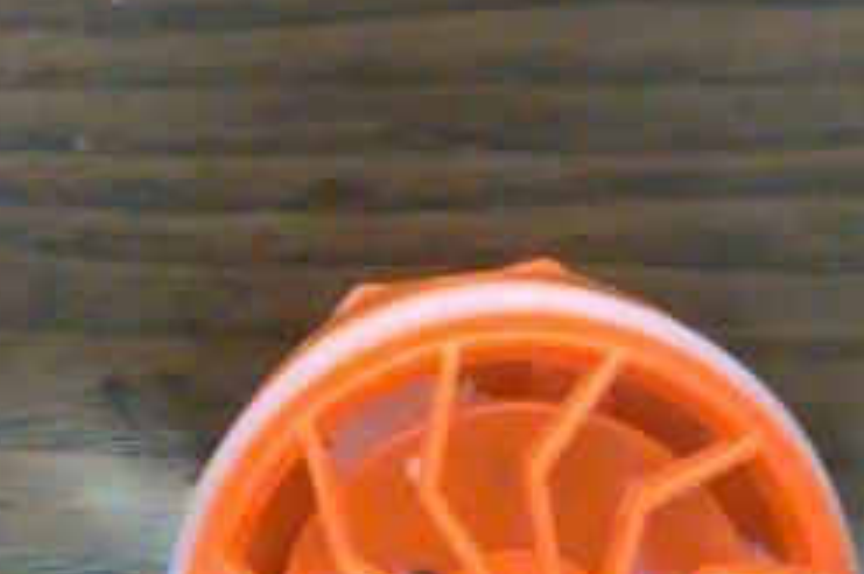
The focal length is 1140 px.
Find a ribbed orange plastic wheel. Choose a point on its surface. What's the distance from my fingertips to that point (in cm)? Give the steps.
Where the fingertips would meet: pixel (362, 541), depth ≈ 9.5 cm
Ribbed orange plastic wheel: pixel (515, 561), depth ≈ 8.4 cm
Forward = object depth − fingertip depth = 8.4 − 9.5 = -1.1 cm
Right of the fingertips ≈ 1.1 cm
Down from the fingertips ≈ -0.3 cm
Total distance = √(forward² + right² + down²) = √((-1.1)² + 1.1² + (-0.3)²) = 1.6 cm
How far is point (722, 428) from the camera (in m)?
0.09
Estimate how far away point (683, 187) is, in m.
0.11
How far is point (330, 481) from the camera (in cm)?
8.4
